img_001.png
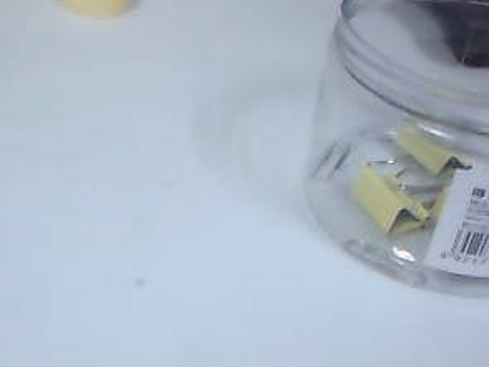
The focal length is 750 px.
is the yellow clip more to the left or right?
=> right
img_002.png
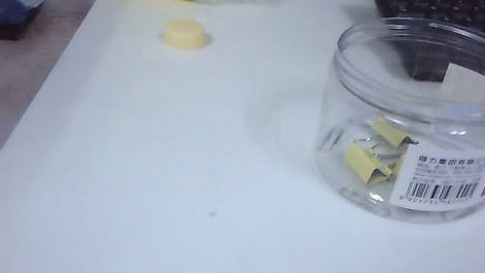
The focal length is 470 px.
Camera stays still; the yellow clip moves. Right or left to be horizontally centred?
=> left
